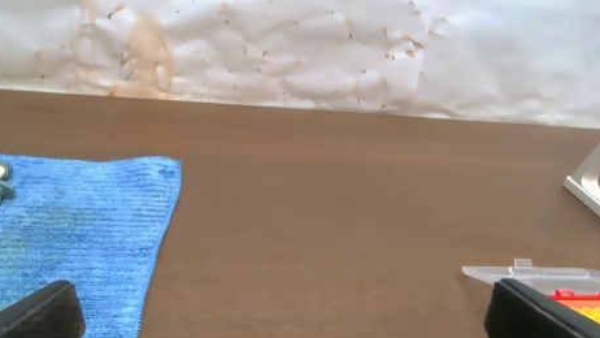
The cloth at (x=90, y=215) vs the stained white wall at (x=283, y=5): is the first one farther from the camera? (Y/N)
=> N.
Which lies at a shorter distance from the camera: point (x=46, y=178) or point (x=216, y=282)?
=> Point (x=216, y=282) sits closer.
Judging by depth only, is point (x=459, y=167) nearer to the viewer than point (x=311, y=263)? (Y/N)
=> N.
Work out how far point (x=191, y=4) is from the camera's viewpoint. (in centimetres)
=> 54.2 centimetres from the camera.
